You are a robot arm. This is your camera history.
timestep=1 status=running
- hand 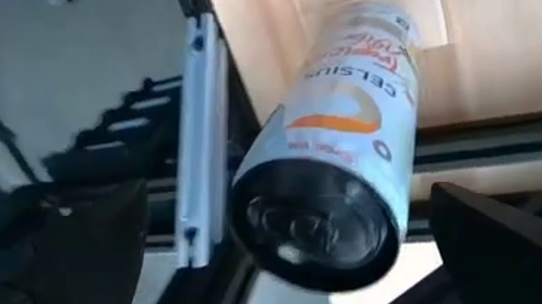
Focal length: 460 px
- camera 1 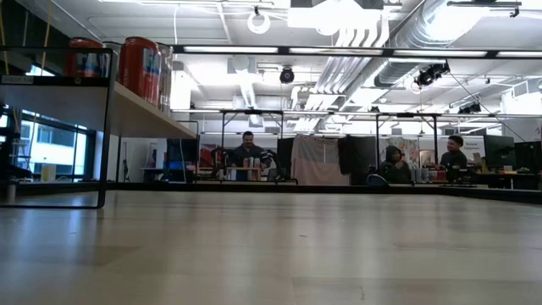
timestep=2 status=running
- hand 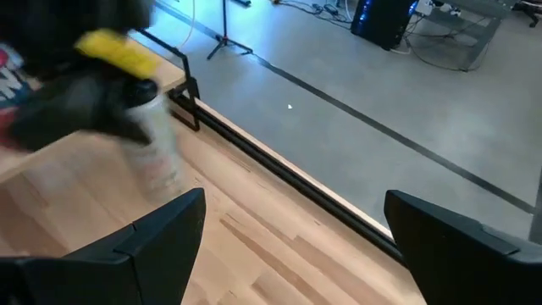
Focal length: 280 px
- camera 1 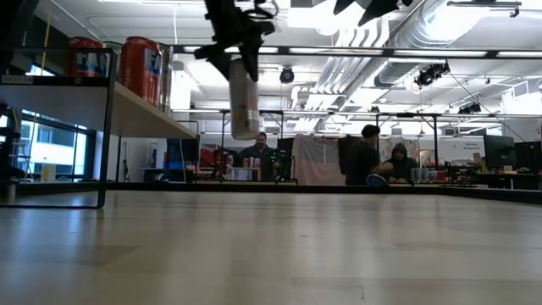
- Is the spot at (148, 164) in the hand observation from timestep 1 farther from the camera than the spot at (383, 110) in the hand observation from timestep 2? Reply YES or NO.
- NO
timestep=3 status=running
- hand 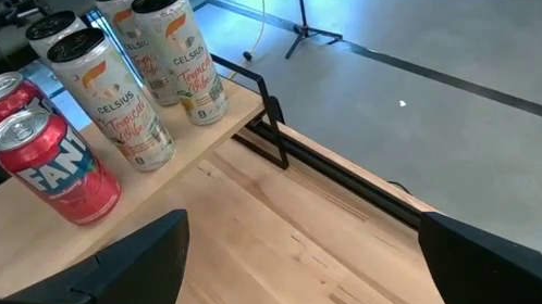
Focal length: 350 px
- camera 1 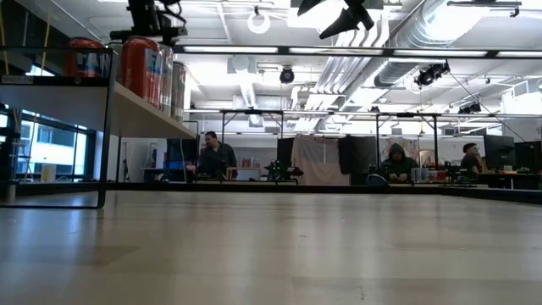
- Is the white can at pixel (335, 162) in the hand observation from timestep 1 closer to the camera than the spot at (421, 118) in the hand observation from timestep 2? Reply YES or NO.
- YES
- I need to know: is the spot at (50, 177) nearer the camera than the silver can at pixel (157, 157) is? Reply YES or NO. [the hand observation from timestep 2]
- NO
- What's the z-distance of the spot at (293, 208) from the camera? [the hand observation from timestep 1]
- ~143 millimeters
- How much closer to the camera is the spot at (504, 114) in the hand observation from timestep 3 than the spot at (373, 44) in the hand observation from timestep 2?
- 1068 millimeters
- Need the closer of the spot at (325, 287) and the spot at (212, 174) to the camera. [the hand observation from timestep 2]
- the spot at (325, 287)
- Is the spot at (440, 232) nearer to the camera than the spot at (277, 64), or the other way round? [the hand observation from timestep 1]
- the spot at (440, 232)
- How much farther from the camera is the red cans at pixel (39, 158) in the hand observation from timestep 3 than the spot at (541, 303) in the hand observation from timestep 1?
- 229 millimeters
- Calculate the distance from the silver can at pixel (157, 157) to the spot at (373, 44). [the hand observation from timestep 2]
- ~2851 millimeters
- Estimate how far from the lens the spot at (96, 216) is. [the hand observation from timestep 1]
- ~83 millimeters
